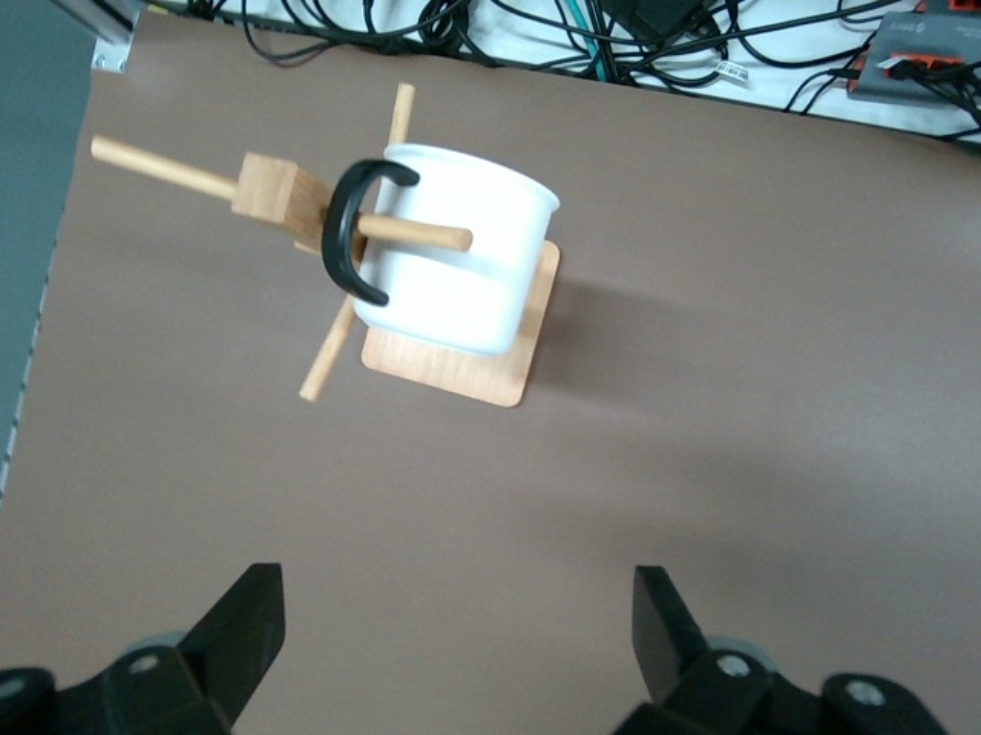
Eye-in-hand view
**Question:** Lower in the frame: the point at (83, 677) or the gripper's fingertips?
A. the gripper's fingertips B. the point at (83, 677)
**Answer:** B

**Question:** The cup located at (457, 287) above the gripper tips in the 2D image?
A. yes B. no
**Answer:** A

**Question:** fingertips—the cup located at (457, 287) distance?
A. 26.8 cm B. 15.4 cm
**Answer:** B

